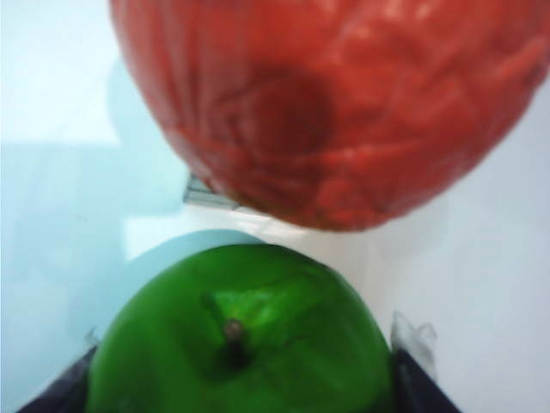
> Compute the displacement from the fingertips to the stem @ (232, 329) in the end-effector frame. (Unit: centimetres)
0.2 cm to the left, 1.0 cm up and 0.1 cm forward
